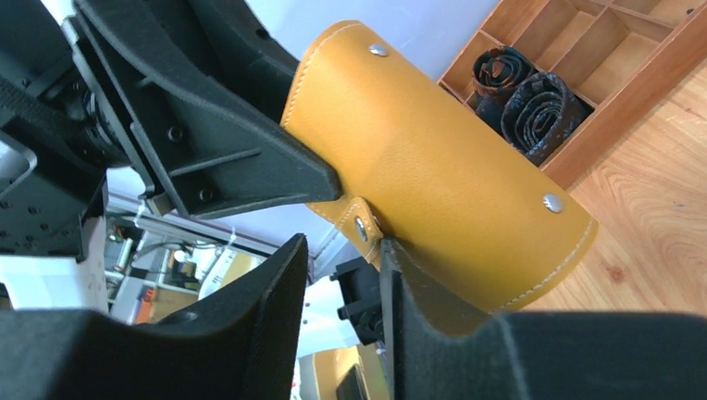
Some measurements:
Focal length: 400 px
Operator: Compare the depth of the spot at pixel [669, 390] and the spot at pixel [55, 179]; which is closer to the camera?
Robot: spot at pixel [669, 390]
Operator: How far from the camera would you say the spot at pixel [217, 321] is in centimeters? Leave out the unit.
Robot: 7.0
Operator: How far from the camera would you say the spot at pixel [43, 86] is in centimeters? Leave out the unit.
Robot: 20.9
